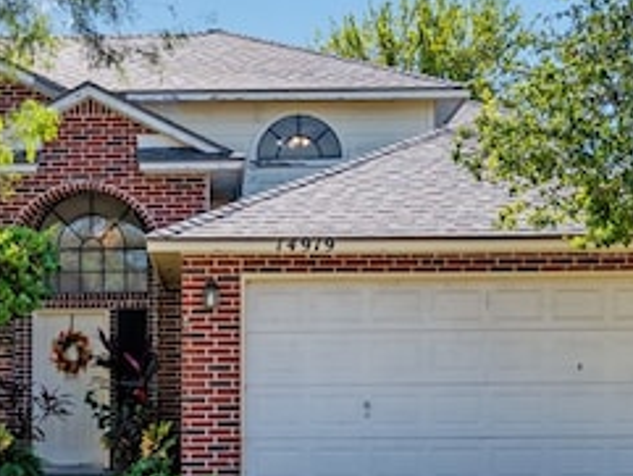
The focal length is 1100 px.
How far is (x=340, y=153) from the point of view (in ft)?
56.7

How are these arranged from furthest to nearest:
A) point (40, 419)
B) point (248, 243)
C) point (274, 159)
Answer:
point (274, 159)
point (40, 419)
point (248, 243)

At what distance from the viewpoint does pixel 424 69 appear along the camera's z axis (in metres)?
30.7

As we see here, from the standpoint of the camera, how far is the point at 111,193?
46.3ft

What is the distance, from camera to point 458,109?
1960 centimetres

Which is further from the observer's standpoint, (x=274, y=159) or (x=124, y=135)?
(x=274, y=159)

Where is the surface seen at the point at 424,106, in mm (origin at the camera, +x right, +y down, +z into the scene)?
(1601, -1983, 17374)

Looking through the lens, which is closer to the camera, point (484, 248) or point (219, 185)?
point (484, 248)

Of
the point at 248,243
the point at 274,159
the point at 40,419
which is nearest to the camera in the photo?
the point at 248,243

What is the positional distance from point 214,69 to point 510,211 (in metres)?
8.66

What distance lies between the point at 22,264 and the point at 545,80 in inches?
259

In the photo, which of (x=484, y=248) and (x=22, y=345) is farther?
(x=22, y=345)

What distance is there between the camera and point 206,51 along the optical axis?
18950 mm

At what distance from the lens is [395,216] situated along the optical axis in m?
11.3

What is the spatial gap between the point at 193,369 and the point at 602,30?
4945mm

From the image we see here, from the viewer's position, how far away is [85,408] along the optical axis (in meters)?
13.8

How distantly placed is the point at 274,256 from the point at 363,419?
1.90 m

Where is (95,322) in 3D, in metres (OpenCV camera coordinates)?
(-2.86, 1.09, 14.03)

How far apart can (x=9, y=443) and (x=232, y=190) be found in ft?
16.7

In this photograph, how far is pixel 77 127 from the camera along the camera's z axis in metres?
14.2

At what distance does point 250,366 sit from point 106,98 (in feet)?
15.7

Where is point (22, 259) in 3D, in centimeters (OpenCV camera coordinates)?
(-352, 24, 1288)

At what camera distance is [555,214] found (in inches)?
410
